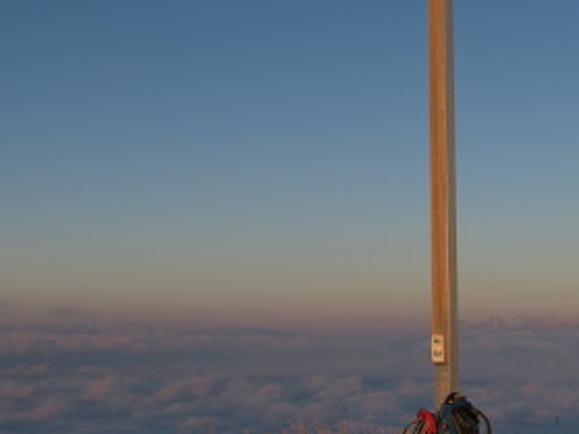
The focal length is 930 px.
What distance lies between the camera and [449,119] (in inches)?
432

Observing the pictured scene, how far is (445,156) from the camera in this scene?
35.8ft

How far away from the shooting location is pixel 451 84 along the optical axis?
36.3ft

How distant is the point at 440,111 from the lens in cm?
1101

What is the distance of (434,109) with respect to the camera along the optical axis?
11074 millimetres
